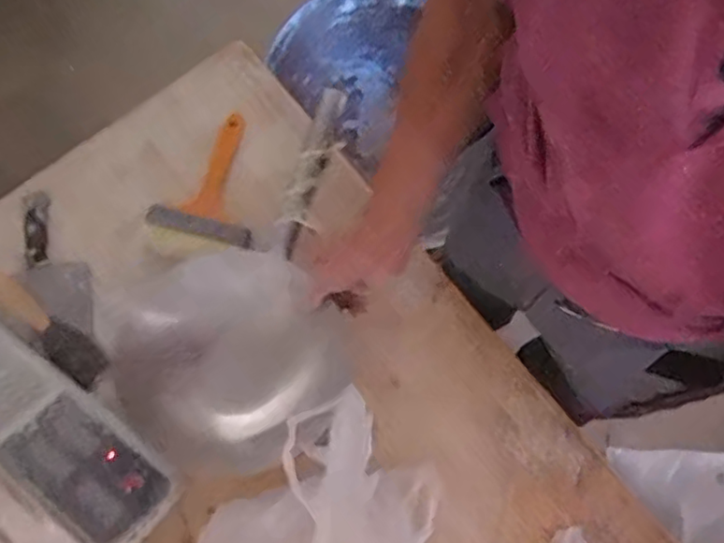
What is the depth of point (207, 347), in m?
0.63
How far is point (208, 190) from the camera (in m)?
0.79
